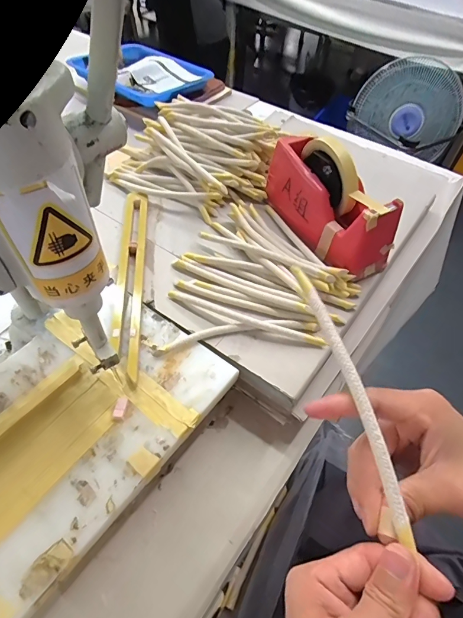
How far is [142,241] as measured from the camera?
503mm

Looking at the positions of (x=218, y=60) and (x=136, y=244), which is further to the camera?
(x=218, y=60)

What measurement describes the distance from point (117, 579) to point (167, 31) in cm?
198.6

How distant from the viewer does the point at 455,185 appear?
671 mm

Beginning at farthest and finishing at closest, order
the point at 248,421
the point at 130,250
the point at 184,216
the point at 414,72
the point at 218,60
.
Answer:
the point at 218,60 > the point at 414,72 > the point at 184,216 > the point at 130,250 > the point at 248,421

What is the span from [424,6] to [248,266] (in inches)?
62.48

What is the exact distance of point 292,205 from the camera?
507 millimetres

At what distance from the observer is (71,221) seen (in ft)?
0.74

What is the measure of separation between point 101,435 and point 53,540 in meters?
0.09

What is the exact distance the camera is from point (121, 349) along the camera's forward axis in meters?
0.40

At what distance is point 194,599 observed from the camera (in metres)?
0.33

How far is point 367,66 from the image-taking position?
2410 mm

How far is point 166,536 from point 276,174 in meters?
0.46

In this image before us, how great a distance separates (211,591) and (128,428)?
162 millimetres

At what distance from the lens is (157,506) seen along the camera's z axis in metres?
0.37

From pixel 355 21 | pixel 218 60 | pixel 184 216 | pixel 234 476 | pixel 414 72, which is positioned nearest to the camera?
pixel 234 476

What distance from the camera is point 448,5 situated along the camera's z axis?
1446 mm

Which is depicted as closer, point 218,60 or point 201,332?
point 201,332

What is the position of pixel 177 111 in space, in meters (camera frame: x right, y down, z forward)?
(-0.085, -0.310, 0.600)

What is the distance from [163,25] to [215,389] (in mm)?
1869

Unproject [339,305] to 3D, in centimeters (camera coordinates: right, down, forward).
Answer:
(13.0, -0.4, 45.2)

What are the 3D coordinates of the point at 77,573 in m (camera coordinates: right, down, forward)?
(-0.138, 0.237, 0.334)

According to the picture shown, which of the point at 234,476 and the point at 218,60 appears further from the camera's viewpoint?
the point at 218,60
